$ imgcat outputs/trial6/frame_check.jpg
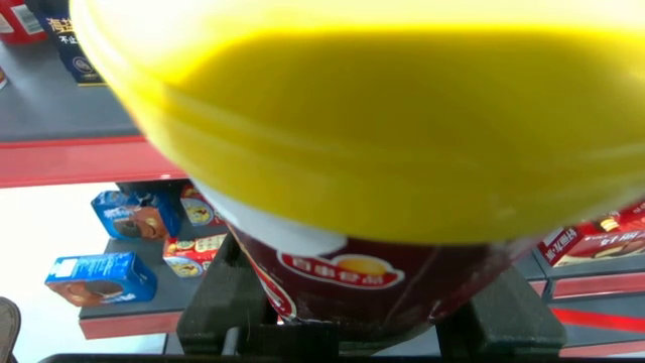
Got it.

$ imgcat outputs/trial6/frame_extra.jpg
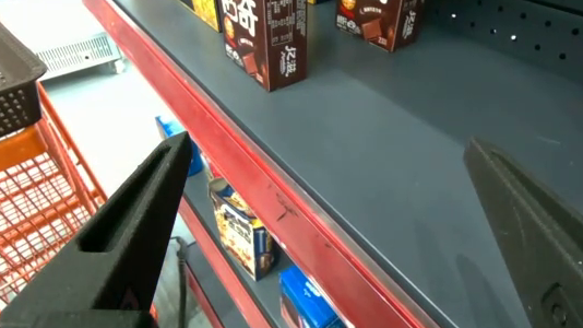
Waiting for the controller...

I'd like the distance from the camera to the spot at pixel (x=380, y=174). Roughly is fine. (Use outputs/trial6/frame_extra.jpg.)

About 0.26 meters.

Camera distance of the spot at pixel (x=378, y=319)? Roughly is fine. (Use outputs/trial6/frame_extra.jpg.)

Maybe 0.21 meters.

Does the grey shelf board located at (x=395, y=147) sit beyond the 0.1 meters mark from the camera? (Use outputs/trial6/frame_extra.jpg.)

yes

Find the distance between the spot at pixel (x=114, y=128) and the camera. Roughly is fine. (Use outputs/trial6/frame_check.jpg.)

The camera is 0.28 meters from the spot at pixel (x=114, y=128).

